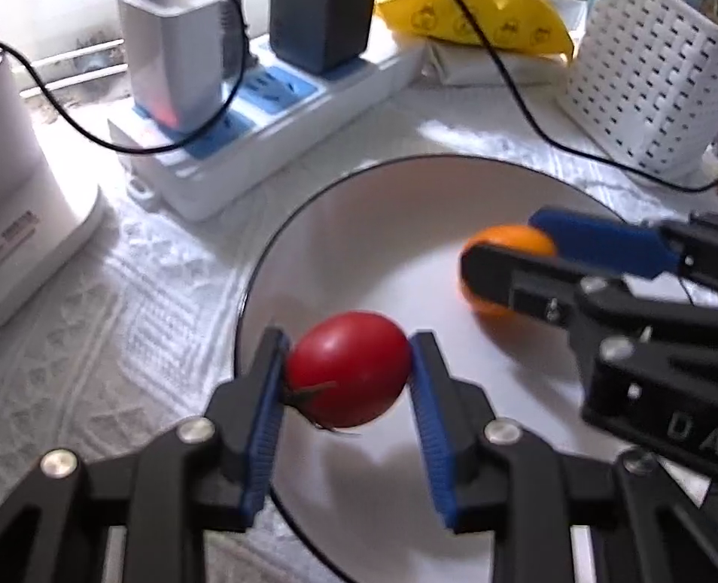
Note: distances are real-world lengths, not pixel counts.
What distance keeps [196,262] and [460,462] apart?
0.133 metres

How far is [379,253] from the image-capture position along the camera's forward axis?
175 millimetres

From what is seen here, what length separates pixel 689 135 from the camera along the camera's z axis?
20.9 cm

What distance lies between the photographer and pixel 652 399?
0.068 metres

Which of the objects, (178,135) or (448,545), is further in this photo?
(178,135)

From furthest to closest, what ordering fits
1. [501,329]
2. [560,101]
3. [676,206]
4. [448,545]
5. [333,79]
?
[560,101] > [676,206] > [333,79] > [501,329] > [448,545]

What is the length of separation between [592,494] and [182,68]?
0.183 metres

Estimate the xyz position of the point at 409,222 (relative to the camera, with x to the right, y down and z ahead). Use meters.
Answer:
(0.020, -0.027, 0.181)

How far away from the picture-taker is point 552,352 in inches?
6.49

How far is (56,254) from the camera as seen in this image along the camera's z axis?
6.06 inches

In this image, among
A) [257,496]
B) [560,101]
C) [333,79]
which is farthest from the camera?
[560,101]

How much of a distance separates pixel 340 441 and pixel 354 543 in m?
0.034

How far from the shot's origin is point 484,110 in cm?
25.7

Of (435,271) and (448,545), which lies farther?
(435,271)

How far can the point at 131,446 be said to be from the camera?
13.0 cm

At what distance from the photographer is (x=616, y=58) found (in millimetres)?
216

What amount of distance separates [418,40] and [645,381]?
24.4 centimetres

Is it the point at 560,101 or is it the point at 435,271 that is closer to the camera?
the point at 435,271

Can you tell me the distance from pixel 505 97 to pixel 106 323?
0.856 ft

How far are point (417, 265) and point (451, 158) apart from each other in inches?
1.88

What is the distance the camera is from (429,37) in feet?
0.823

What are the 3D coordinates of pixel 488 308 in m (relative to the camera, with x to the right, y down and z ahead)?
(0.047, 0.007, 0.165)

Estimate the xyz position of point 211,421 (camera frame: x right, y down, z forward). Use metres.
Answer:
(-0.027, 0.025, 0.081)
